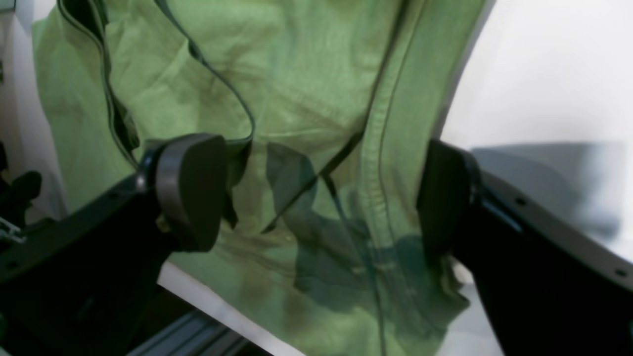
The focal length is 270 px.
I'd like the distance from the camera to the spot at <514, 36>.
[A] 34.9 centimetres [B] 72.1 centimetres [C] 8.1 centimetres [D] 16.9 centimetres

[C]

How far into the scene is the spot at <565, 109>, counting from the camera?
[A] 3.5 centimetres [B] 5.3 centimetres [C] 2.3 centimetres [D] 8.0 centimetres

[D]

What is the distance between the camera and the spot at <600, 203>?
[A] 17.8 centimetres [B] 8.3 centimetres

[B]

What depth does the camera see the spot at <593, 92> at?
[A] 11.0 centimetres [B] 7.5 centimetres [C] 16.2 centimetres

[B]

